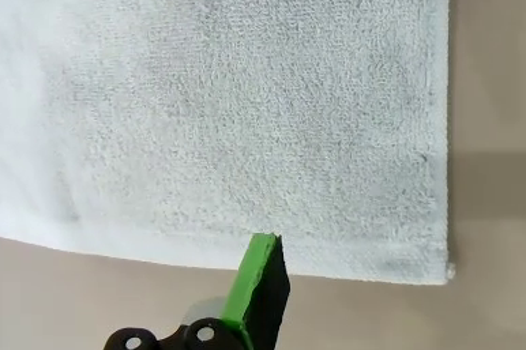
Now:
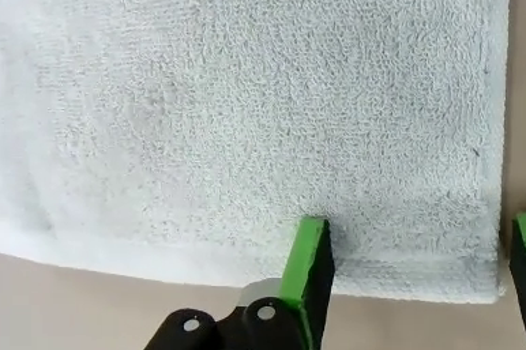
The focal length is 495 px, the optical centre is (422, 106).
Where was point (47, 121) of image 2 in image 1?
[79, 129]
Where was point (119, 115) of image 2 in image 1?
[142, 124]
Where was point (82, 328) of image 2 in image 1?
[99, 309]
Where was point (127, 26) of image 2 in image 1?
[150, 54]
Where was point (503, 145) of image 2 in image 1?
[446, 152]
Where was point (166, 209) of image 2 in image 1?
[179, 202]
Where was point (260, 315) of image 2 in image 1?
on the gripper
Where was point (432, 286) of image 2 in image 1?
[393, 270]
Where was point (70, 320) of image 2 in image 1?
[88, 302]
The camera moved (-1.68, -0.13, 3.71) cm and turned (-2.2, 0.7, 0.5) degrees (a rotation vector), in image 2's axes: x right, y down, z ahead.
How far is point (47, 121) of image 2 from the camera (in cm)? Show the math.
Same point in image 1: (79, 129)
Lens distortion: too large to triangulate
Estimated depth ~ 14.3 cm
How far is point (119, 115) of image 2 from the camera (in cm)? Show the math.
Same point in image 1: (142, 124)
Lens distortion: too large to triangulate
Estimated depth ~ 14.2 cm
